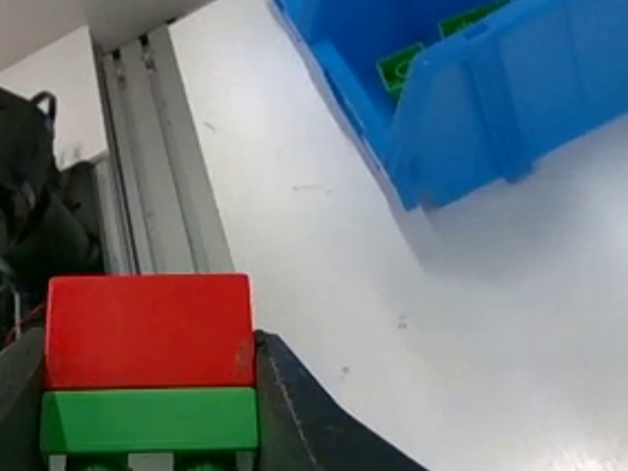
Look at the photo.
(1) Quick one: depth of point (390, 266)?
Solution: approx. 50.8 cm
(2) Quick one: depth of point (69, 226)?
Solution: approx. 56.5 cm
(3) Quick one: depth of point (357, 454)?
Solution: approx. 9.2 cm
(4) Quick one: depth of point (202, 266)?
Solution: approx. 56.5 cm
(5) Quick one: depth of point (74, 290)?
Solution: approx. 12.7 cm
